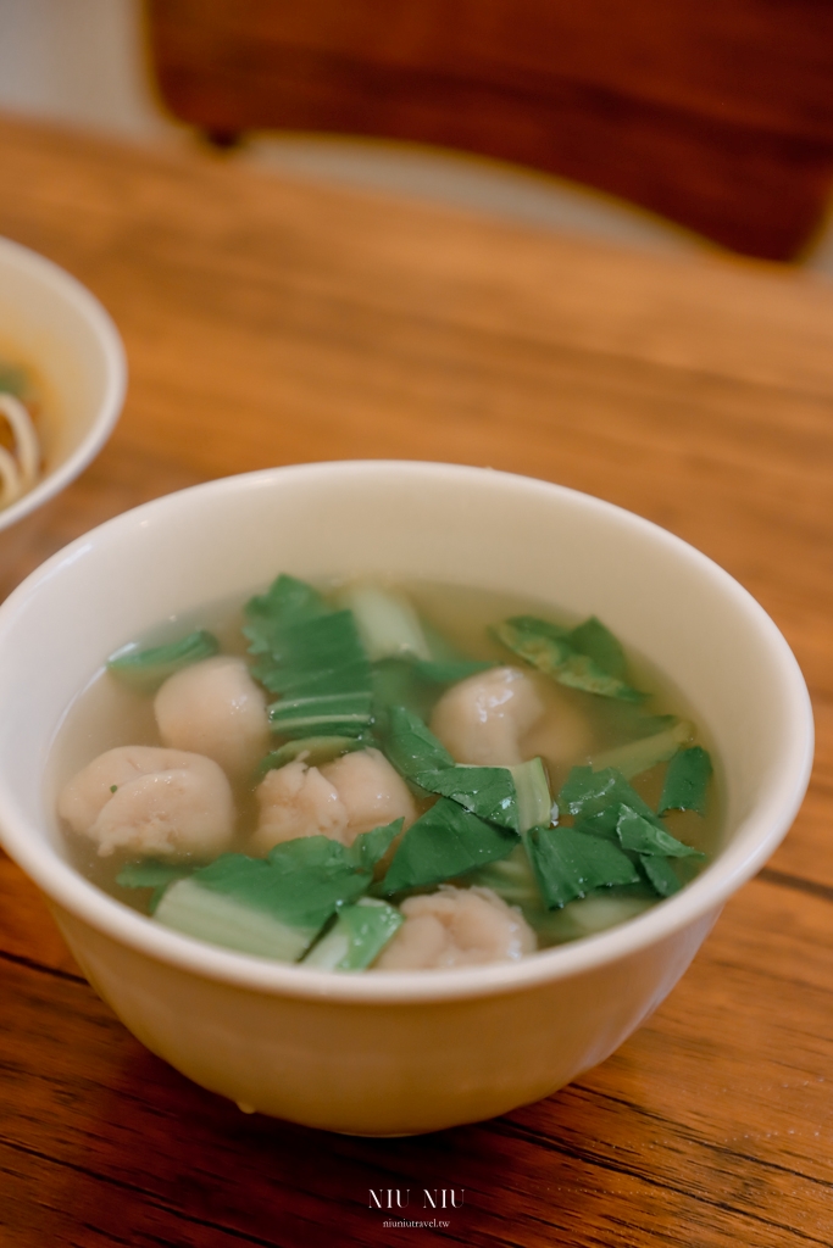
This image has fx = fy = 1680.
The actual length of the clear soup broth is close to 11.8 cm.
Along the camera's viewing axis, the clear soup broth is 31.5 cm out.
